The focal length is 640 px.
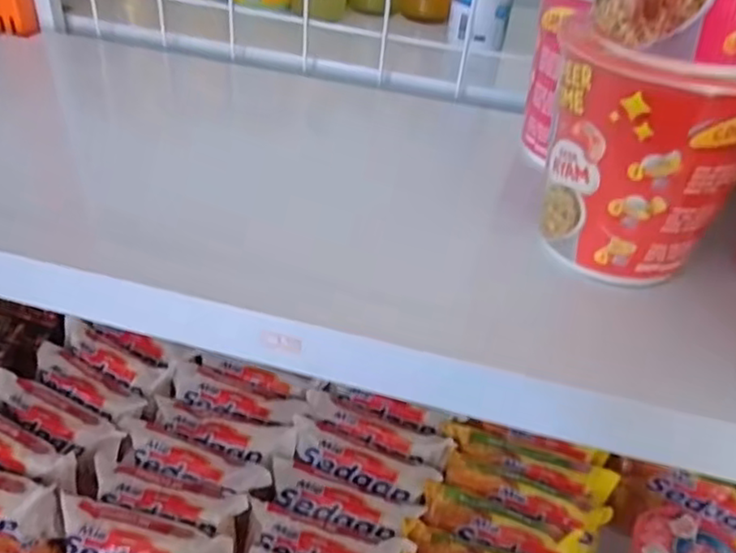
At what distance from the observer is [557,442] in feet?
2.06

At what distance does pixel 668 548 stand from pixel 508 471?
5.67 inches

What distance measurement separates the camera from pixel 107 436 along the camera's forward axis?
0.58 m

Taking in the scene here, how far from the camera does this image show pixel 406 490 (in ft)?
1.94

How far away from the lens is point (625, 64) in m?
0.27

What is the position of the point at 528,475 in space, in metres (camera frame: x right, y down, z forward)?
(0.149, 0.186, 0.602)

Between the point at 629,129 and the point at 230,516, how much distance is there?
0.45 metres

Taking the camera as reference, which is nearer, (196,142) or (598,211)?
(598,211)

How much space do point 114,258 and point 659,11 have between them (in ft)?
2.01

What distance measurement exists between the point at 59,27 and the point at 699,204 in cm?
52.5

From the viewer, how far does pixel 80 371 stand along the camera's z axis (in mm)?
650

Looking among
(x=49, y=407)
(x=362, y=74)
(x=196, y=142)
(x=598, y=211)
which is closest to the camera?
(x=598, y=211)

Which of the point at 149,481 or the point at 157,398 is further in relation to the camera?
the point at 157,398

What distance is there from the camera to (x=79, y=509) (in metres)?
0.53

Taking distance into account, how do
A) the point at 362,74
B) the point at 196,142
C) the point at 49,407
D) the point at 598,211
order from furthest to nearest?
the point at 196,142 > the point at 49,407 > the point at 362,74 > the point at 598,211

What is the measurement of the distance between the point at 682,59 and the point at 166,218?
575mm

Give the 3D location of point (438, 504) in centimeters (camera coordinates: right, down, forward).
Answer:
(6.3, 20.6, 57.7)

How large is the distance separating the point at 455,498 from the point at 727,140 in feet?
1.35

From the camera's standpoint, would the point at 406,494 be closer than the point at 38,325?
Yes

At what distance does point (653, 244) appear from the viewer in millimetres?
310

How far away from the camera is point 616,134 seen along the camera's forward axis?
282mm

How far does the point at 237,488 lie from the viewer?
1.856 ft

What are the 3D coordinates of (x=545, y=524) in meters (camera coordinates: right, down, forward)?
(0.156, 0.220, 0.570)
